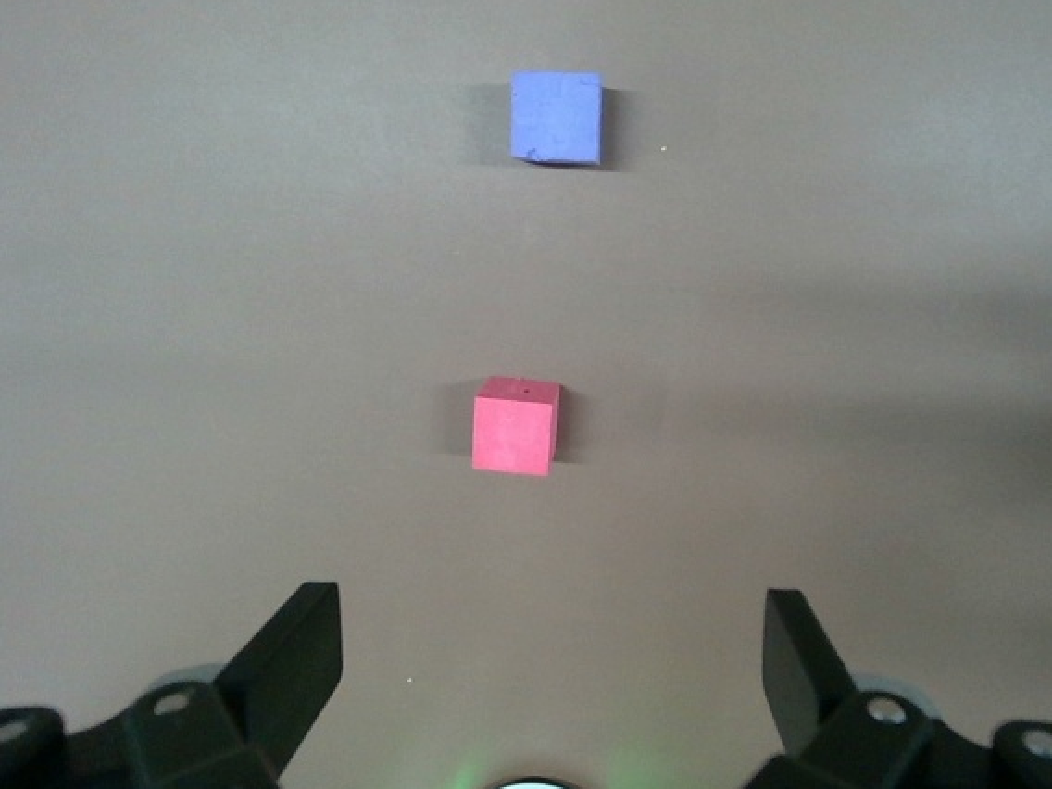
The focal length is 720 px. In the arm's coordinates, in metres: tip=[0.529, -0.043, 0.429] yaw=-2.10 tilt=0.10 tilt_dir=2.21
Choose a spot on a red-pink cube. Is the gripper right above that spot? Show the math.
Red-pink cube: at (515, 410)
Going straight down, the gripper lands at: (607, 336)
Error right in the picture ≈ -0.069 m
Error up in the picture ≈ -0.048 m
Picture right, in the arm's axes = (cos(yaw), sin(yaw)) = (cos(-2.10), sin(-2.10)) = (-0.505, -0.863)
Picture up, in the arm's axes = (-sin(yaw), cos(yaw)) = (0.863, -0.505)
Move = error right * picture right + error up * picture up = -0.069 * (-0.505, -0.863) + (-0.048) * (0.863, -0.505) = (-0.007, 0.084) m
Target = tip + move = (0.529, -0.043) + (-0.007, 0.084) = (0.522, 0.041) m
Length of the move = sqrt((-0.007)^2 + 0.084^2) = 0.084 m
Lined up (within 0.02 m)? 0.084 >= 0.02, so no
